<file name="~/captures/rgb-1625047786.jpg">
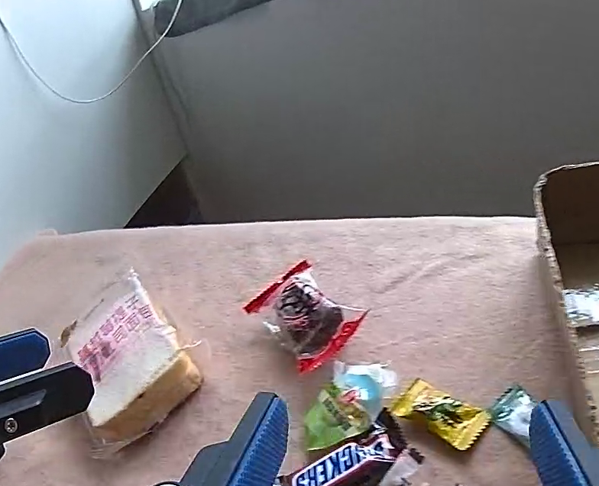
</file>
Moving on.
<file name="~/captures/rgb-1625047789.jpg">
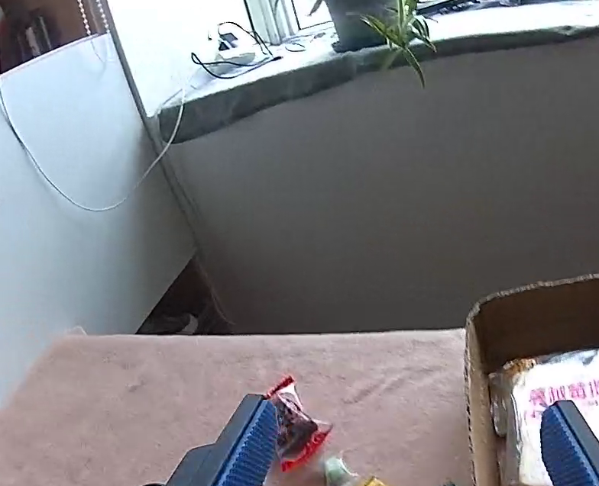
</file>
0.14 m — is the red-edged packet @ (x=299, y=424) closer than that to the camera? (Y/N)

N.

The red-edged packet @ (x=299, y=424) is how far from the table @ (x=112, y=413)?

0.249 m.

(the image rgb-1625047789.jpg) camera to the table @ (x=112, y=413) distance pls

0.465 m.

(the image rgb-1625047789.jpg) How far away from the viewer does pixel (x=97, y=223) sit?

0.798 m.

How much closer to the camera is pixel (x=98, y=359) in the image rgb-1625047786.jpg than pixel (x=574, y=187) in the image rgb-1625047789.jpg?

0.392 m.

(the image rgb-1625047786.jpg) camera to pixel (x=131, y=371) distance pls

0.280 m.

